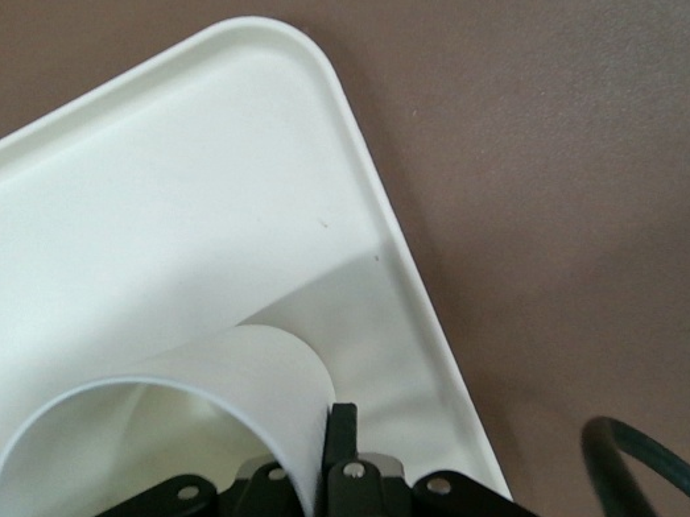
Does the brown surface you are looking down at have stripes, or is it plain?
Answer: Plain, no stripes
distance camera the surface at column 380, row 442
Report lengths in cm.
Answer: around 18.8 centimeters
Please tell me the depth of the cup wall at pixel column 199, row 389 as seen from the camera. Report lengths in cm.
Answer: around 11.3 centimeters
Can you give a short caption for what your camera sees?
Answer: Gripper holding a white cup over a white tray
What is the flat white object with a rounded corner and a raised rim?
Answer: A tray
